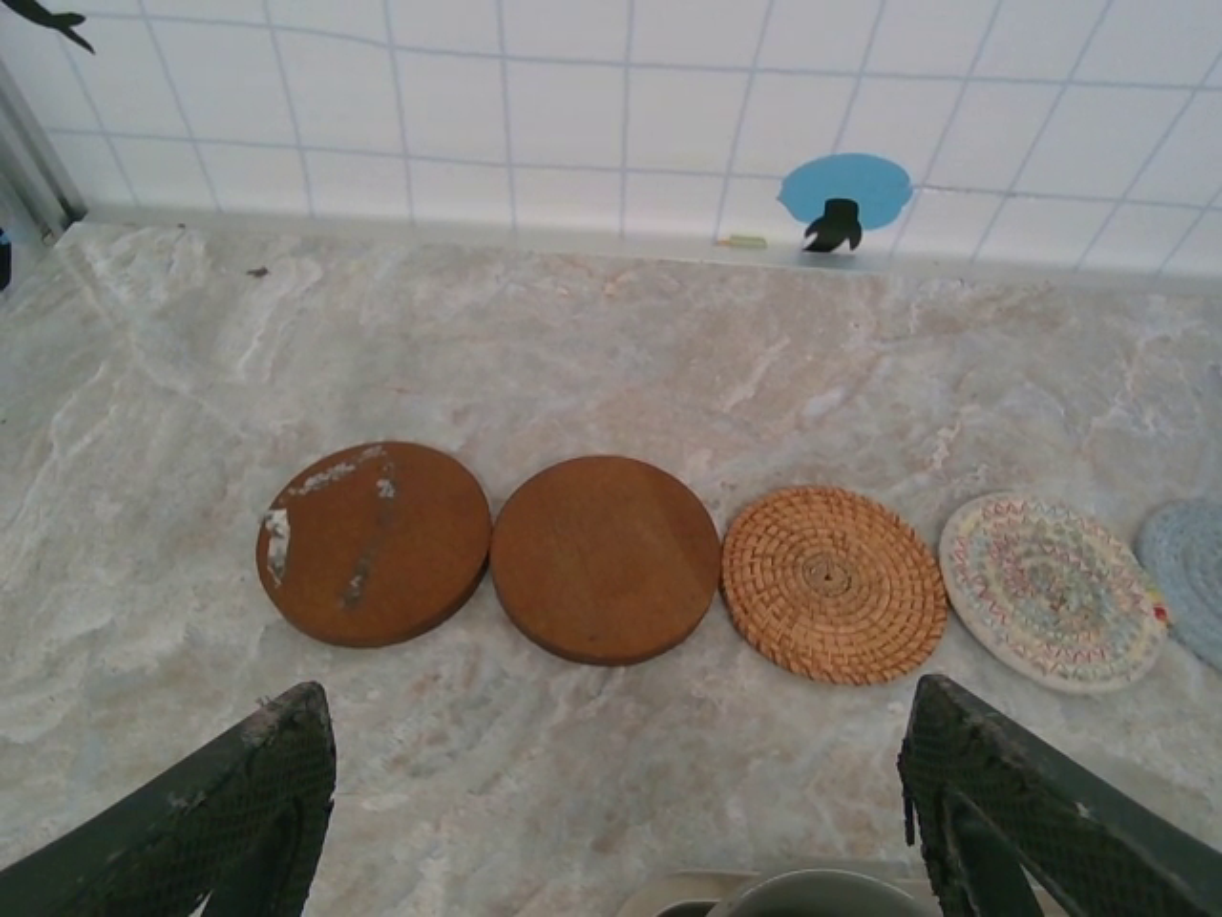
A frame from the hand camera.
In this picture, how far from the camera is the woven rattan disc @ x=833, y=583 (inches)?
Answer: 14.0 inches.
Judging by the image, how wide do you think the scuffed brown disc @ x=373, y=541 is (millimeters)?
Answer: 108 millimeters.
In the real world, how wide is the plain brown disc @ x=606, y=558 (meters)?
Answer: 0.107 meters.
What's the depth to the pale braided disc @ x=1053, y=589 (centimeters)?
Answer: 35.6 centimeters.
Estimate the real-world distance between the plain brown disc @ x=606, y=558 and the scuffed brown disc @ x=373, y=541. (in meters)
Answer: 0.110 meters.
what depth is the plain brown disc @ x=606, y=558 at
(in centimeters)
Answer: 35.2 centimeters.
